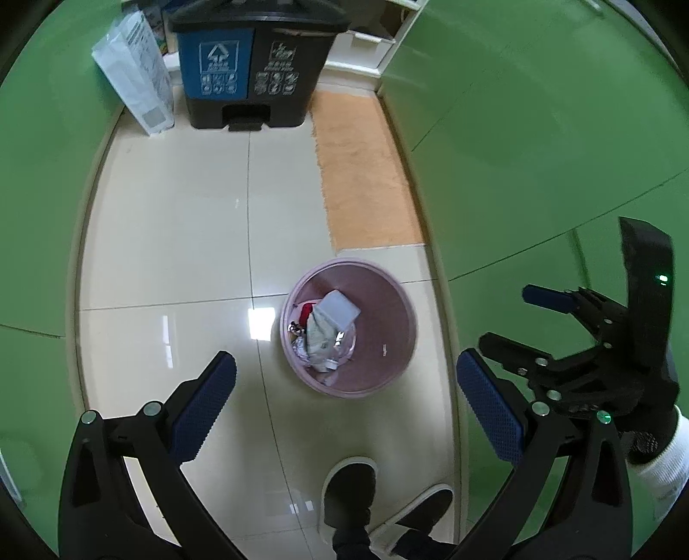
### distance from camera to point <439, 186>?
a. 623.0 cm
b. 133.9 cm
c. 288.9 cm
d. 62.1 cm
d. 62.1 cm

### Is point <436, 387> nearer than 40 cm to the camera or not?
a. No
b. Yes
a. No

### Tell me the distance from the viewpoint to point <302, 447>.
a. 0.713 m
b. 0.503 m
b. 0.503 m

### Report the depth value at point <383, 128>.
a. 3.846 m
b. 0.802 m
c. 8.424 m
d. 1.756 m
b. 0.802 m

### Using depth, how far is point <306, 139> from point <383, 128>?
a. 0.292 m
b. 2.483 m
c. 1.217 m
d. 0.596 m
a. 0.292 m

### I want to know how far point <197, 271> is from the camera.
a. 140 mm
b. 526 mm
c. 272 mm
b. 526 mm

